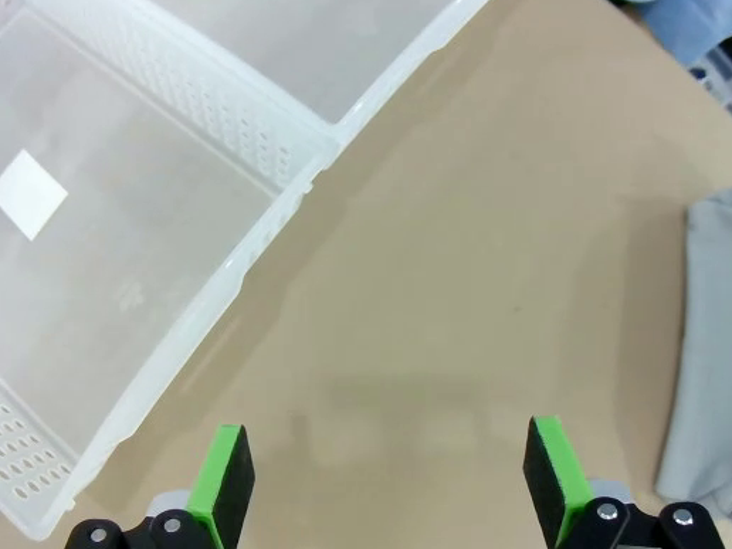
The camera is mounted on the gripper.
From the viewpoint of this photo, the baskets at x=141, y=278 are 26 centimeters away.
The photo places the point at x=684, y=426 at a depth of 27 centimeters.
The straight-line distance between the point at x=399, y=268 and the baskets at x=141, y=278 is 14 centimeters.
Seen from the camera, the point at x=466, y=444 lies at a depth of 27 centimeters.
The point at x=607, y=430 lies at roughly 28 centimeters from the camera.
